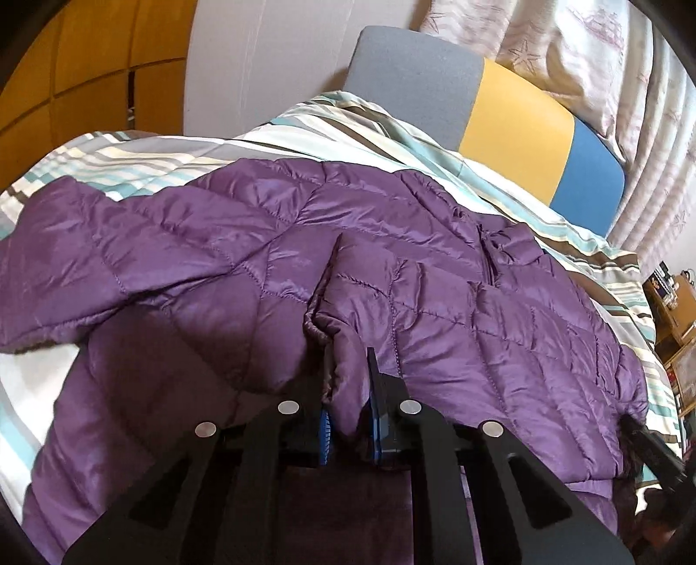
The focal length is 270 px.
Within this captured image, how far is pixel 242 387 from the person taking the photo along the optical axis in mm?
96

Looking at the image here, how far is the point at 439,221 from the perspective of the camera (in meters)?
0.222

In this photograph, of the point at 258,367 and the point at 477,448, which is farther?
the point at 258,367

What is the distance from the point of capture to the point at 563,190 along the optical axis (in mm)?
639

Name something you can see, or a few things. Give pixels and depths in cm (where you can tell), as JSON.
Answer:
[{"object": "headboard", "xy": [500, 109], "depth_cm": 56.2}, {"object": "striped bed cover", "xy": [131, 152]}, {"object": "purple quilted puffer jacket", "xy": [270, 244], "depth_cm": 14.6}]

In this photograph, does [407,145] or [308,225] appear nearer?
[308,225]

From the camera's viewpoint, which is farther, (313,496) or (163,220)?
(163,220)

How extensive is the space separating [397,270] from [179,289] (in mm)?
123

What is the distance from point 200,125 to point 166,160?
125.4cm

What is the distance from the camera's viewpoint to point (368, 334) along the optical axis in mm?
122

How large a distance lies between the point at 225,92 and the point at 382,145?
3.435 feet

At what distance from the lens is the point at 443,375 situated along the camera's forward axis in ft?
0.397

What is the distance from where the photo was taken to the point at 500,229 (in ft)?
0.856

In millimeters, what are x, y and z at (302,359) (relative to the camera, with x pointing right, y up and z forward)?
(-19, -29, 107)

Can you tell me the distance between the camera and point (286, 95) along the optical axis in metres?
0.931

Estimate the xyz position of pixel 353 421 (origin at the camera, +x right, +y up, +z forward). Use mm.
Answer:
(2, -44, 83)

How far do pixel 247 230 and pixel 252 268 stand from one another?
0.029m

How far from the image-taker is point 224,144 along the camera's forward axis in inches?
11.50
